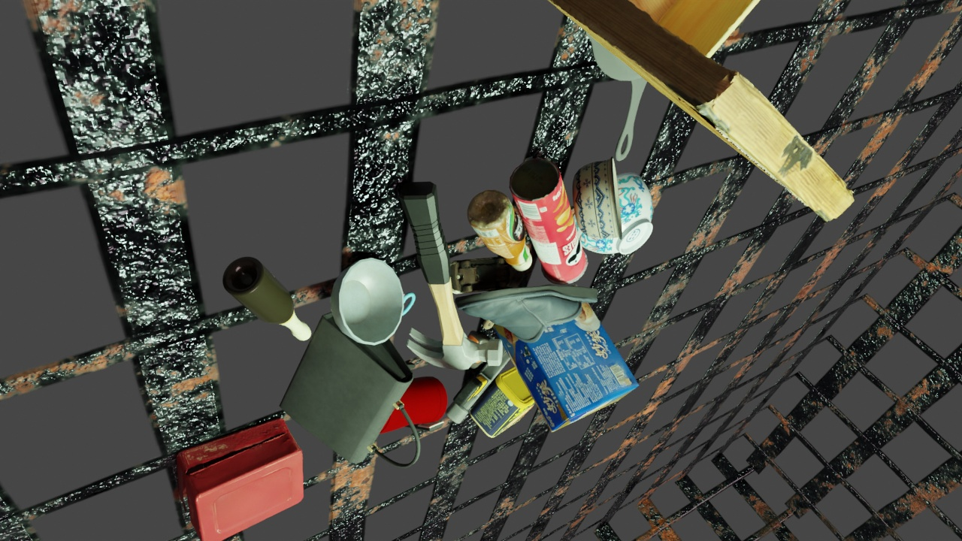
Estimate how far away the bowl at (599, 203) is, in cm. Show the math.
Edges: (592, 162), (601, 238)
Physical size across the view ≈ 10.8 cm
Size in the image = √((601 - 592)² + (238 - 162)²) = 77 px
Focal length ≈ 690 px
Distance = focal length · physical size / size in the image = 690 · 10.8 / 77 = 96.8 cm
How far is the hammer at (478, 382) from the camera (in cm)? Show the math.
Edges: (504, 349), (450, 421)
Physical size across the view ≈ 14.4 cm
Size in the image = √((504 - 450)² + (421 - 349)²) = 90 px
Distance = focal length · physical size / size in the image = 690 · 14.4 / 90 = 110.4 cm
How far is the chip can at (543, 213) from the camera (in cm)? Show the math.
Edges: (527, 158), (569, 283)
Physical size across the view ≈ 18.6 cm
Size in the image = √((569 - 527)² + (283 - 158)²) = 132 px
Distance = focal length · physical size / size in the image = 690 · 18.6 / 132 = 97.2 cm
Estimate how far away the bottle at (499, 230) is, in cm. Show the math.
Edges: (479, 192), (526, 270)
Physical size across the view ≈ 12.4 cm
Size in the image = √((526 - 479)² + (270 - 192)²) = 91 px
Distance = focal length · physical size / size in the image = 690 · 12.4 / 91 = 94.0 cm
